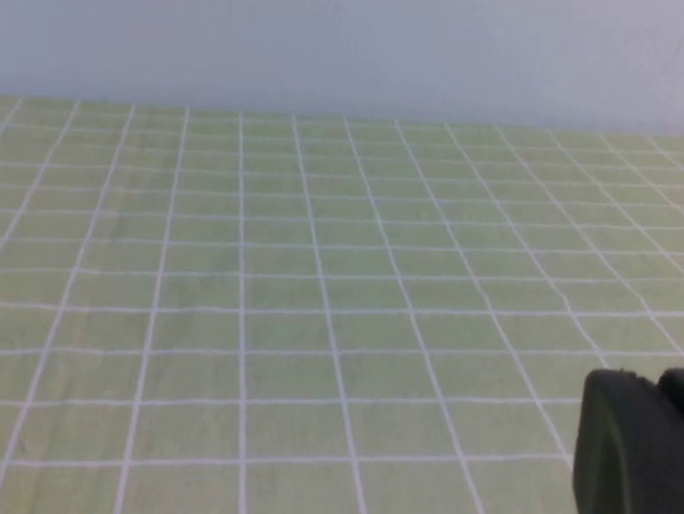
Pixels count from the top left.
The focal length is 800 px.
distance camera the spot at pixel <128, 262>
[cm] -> Maybe 49.1 cm.
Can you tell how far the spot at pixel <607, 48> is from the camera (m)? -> Its depth is about 0.753 m.
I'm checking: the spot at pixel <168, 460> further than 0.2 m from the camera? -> Yes.
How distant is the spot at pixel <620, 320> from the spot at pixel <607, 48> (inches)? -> Roughly 14.5 in in a straight line.
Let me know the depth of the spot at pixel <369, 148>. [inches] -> 27.6 in from the camera.
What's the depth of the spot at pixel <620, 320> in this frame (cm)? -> Roughly 47.7 cm.
